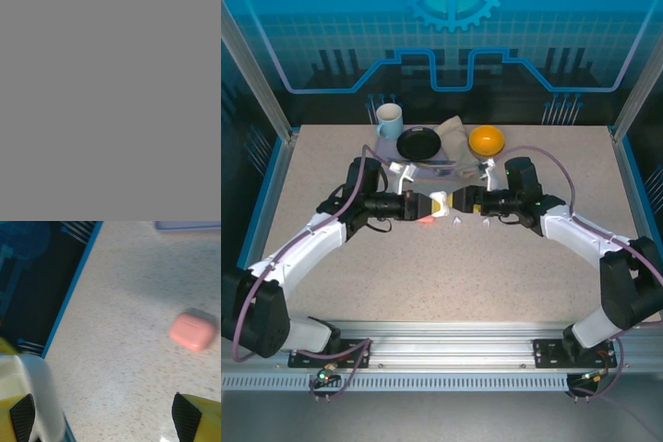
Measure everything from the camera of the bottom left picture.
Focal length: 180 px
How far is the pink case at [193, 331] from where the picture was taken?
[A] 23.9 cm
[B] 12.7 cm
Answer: A
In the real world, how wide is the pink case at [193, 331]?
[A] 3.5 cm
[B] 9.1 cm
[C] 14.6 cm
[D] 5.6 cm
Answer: D
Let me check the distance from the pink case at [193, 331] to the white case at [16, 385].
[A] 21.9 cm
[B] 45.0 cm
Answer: A
